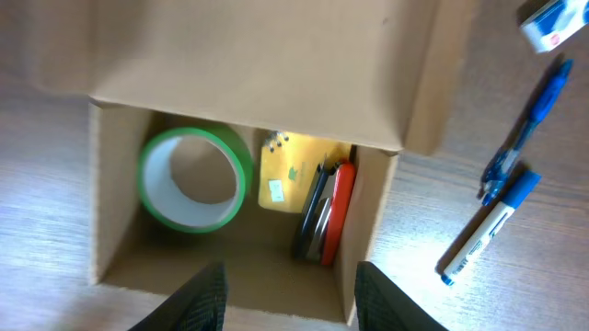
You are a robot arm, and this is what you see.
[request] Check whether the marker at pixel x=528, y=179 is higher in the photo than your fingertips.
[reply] yes
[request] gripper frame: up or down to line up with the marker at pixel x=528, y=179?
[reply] down
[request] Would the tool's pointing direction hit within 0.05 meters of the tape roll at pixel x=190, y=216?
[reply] no
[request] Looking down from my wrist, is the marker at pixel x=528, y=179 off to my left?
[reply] no
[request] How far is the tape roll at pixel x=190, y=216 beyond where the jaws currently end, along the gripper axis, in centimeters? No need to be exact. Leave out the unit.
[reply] 15
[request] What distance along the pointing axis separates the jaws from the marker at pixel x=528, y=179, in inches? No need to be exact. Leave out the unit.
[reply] 7
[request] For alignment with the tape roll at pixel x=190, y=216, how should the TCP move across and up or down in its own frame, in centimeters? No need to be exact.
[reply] left: 9 / down: 8
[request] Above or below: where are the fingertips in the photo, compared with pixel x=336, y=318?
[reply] above
